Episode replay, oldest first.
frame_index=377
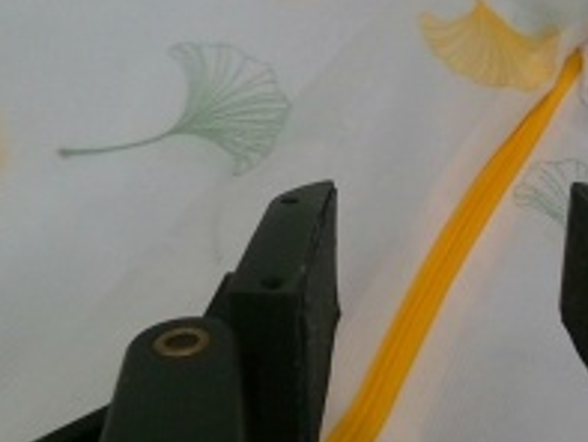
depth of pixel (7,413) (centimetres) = 14.8
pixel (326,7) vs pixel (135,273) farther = pixel (326,7)
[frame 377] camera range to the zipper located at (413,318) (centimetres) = 17.5
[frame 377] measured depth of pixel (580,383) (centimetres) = 17.7
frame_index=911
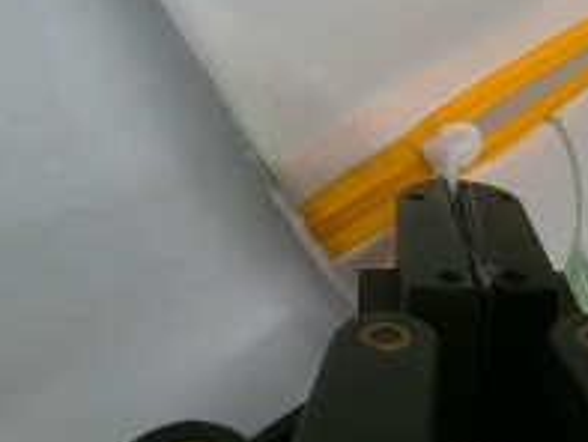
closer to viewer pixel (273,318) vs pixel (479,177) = pixel (273,318)
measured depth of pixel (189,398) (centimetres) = 12.8
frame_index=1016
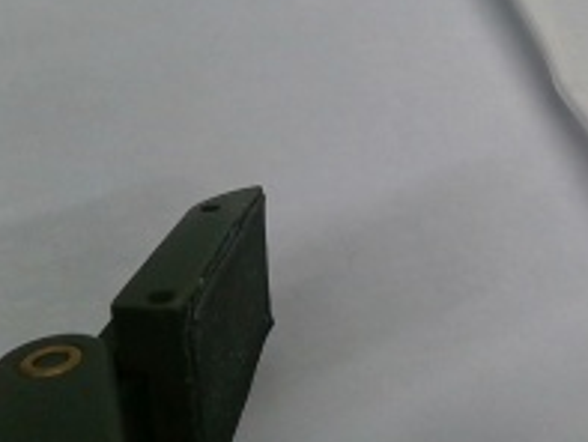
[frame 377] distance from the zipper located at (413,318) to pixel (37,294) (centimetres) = 9.3
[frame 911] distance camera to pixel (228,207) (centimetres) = 13.6
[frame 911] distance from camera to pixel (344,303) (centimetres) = 13.2
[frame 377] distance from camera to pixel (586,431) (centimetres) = 17.1
